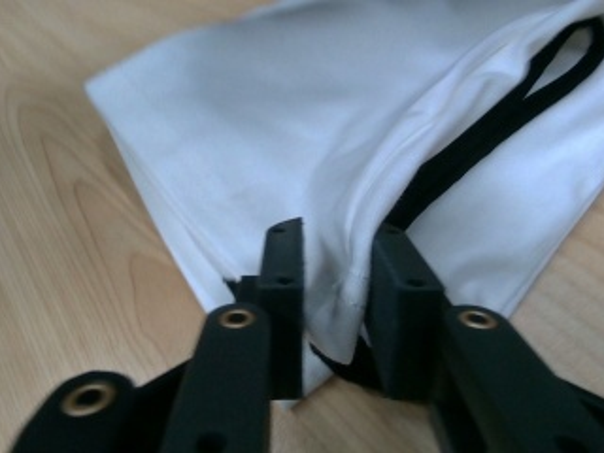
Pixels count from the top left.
Input: Is it more than 40 cm from the camera to the black drawstring seen at column 499, row 133?
Output: nope
Input: Using depth, how far is the black drawstring seen at column 499, row 133 from the spot at column 533, row 153, in centimetres?
Output: 1.5
Input: For this image, determine the depth of the spot at column 208, row 214. Answer in centimetres.
Output: 15.8
Input: Is the spot at column 593, row 274 nearer to the camera than the spot at column 335, row 46, or the other way round?
Output: spot at column 593, row 274
Input: The spot at column 444, row 329 is how far from the spot at column 97, row 399, in centimetres?
Output: 5.5
